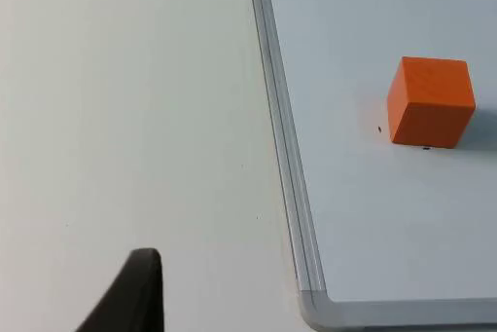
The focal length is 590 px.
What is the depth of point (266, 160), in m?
0.473
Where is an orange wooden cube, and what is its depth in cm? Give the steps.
Pixel: (430, 101)
Endpoints: (428, 146), (434, 58)
Size in the image = sqrt((434 - 428)^2 + (146 - 58)^2) = 88 px
Physical size ≈ 6.9 cm
Distance = focal length * physical size / size in the image = 590 * 6.9 / 88 = 46.3 cm
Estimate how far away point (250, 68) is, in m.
0.541
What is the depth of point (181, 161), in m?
0.472
